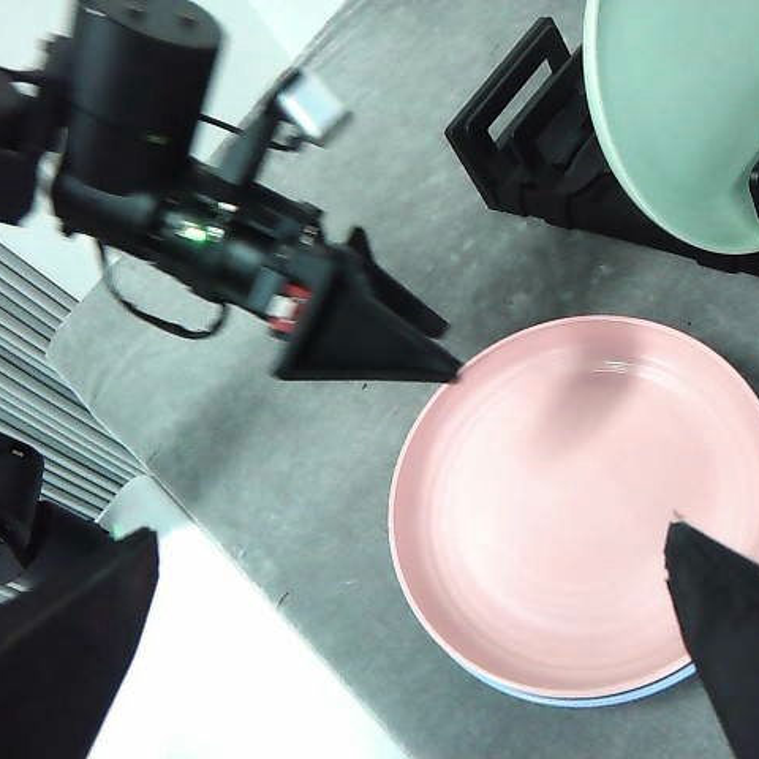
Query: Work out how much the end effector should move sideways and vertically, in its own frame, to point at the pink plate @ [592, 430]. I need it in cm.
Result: Right by 10.0cm, then down by 10.1cm.
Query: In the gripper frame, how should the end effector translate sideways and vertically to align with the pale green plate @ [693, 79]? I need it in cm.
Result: Right by 14.5cm, then up by 8.2cm.
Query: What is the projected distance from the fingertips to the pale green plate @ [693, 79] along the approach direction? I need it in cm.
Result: 29.8cm.
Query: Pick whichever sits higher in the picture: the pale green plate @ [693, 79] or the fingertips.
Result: The pale green plate @ [693, 79].
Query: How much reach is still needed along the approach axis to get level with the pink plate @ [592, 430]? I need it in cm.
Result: 25.8cm.
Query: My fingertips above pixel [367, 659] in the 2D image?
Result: Yes.
